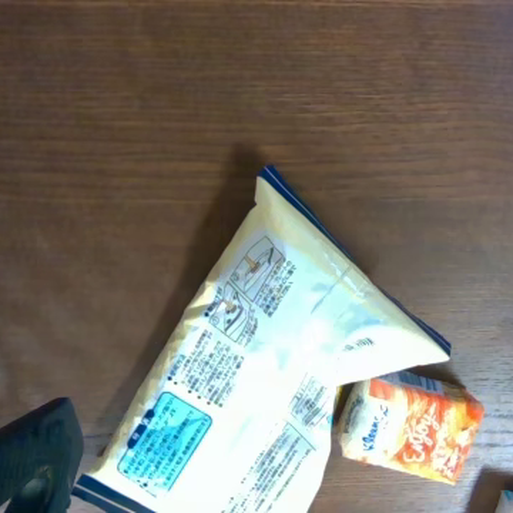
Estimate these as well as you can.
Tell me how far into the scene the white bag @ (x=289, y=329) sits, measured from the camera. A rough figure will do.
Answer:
Roughly 0.23 m
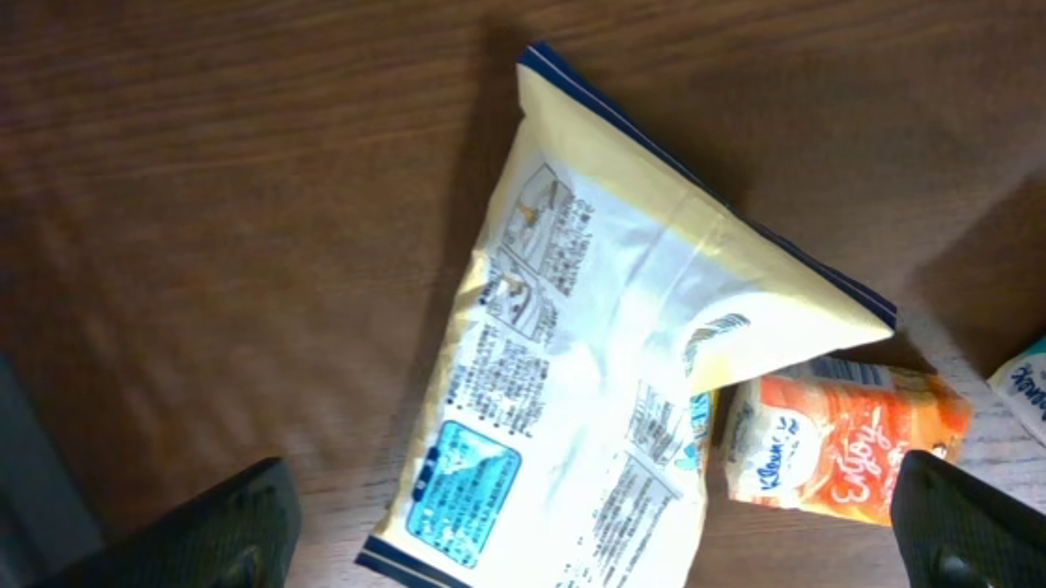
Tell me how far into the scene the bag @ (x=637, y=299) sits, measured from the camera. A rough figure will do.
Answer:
Roughly 0.17 m
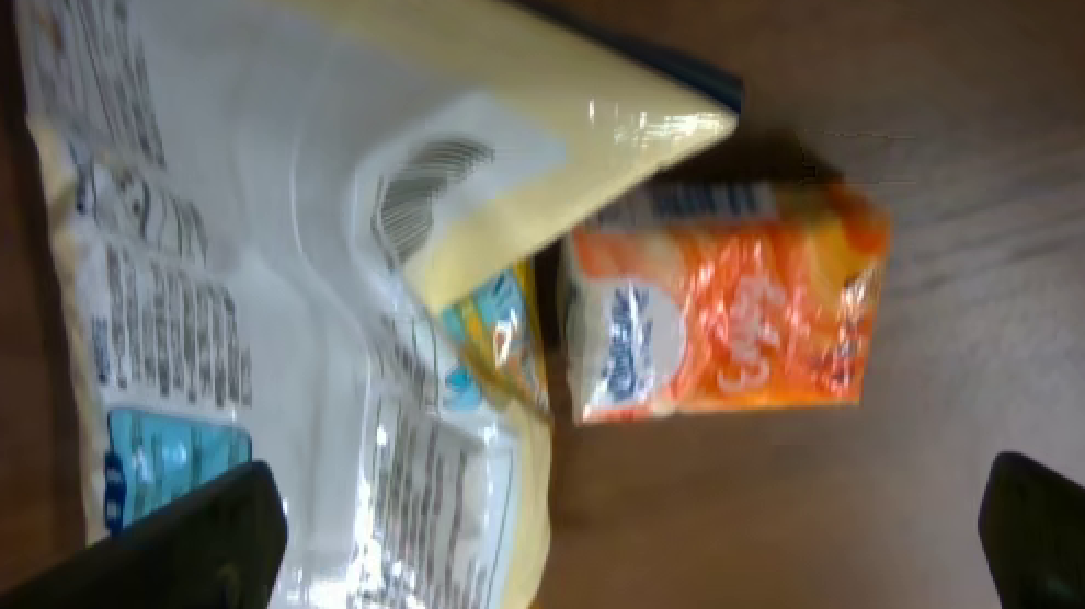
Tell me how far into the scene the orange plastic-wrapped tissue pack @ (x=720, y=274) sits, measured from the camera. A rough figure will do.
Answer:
Roughly 0.16 m
